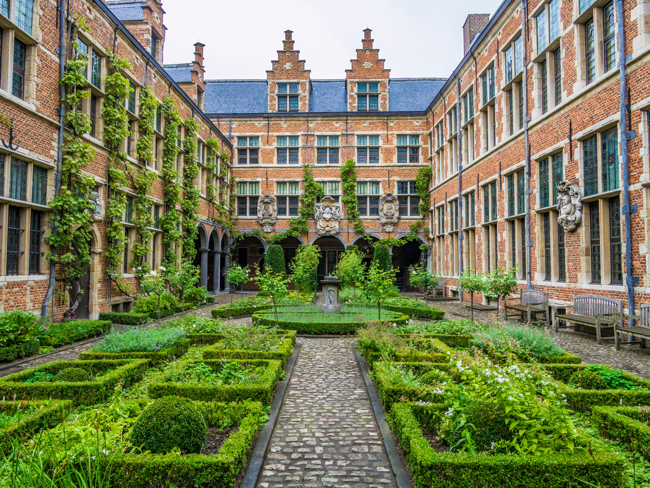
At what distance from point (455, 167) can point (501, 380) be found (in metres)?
17.7

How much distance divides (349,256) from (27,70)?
1406cm

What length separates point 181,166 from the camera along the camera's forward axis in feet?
56.9

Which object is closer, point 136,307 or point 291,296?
point 136,307

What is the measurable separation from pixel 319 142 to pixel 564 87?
1547 centimetres

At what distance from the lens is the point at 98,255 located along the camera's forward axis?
37.4 ft

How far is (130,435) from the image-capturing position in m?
3.63

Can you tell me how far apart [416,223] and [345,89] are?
33.1 feet

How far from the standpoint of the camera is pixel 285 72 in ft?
82.3

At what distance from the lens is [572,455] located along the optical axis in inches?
119

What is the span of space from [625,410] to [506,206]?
11212mm

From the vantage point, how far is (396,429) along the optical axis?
3.99 metres

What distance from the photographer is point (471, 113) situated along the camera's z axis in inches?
687

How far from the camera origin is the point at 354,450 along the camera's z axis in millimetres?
3799

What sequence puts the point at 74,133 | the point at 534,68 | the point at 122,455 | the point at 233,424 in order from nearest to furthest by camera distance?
the point at 122,455, the point at 233,424, the point at 74,133, the point at 534,68

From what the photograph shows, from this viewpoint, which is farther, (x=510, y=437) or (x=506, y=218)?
(x=506, y=218)

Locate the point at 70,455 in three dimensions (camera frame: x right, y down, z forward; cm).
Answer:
(-181, 150, 287)

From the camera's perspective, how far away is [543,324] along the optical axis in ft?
36.0

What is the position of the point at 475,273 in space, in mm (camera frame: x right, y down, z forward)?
(5739, 1110, 15383)

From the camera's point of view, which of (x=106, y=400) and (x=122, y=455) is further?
(x=106, y=400)

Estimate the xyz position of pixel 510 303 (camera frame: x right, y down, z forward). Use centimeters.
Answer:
(621, 198, 1358)

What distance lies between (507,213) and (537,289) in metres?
3.19

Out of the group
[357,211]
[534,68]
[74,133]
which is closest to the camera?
[74,133]
